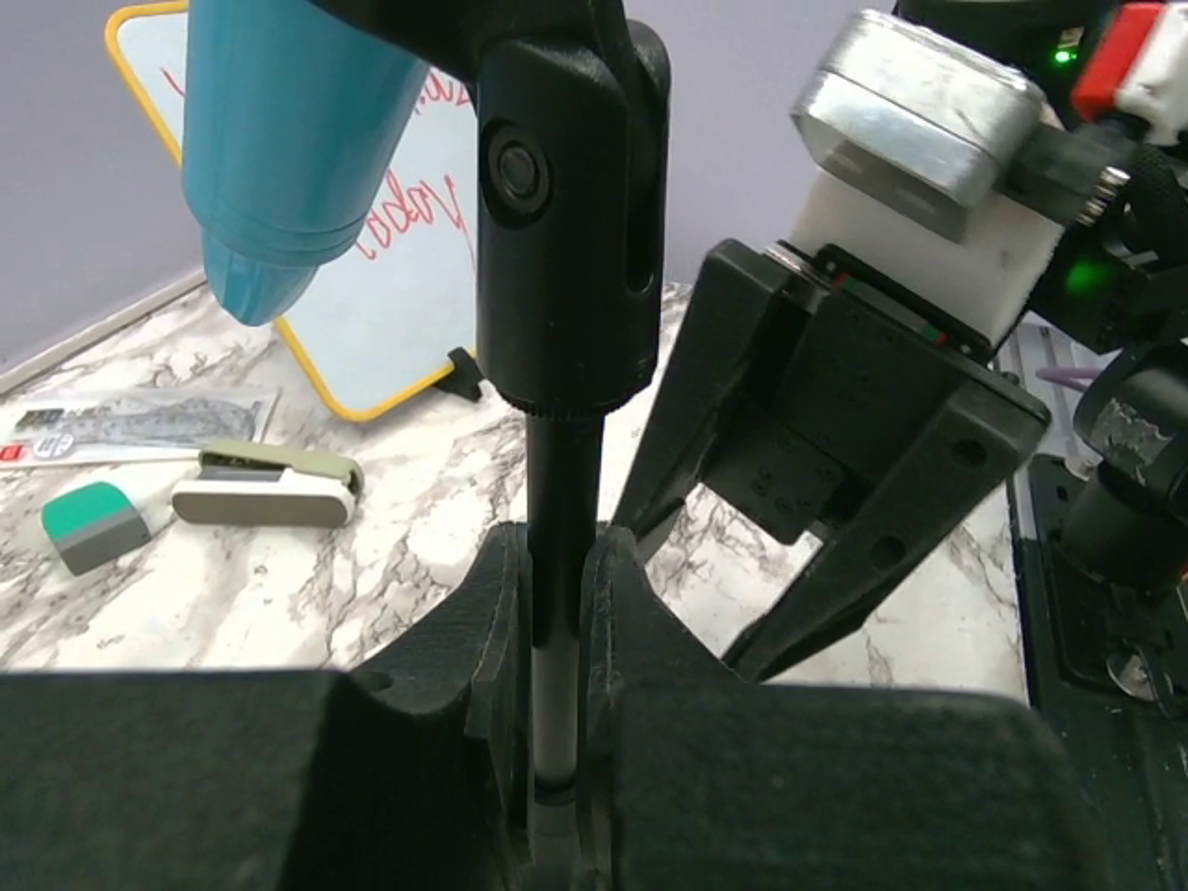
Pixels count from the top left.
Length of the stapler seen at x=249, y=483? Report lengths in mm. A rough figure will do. 102
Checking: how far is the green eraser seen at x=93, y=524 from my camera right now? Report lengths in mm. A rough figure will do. 410
